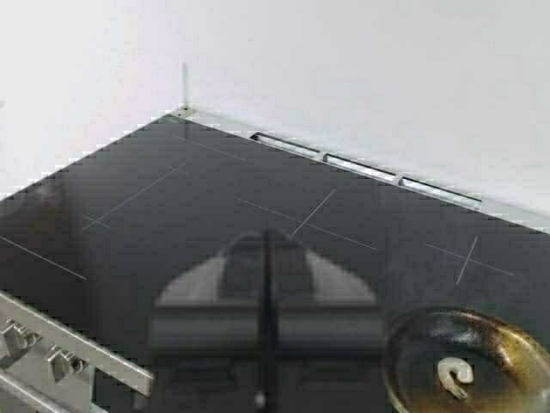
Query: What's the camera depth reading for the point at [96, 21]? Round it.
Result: I'd say 110cm.
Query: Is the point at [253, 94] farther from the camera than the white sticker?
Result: I don't see a white sticker.
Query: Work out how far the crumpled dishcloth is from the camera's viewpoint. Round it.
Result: I can't tell, because I don't see any crumpled dishcloth.
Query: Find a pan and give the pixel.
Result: [507, 345]
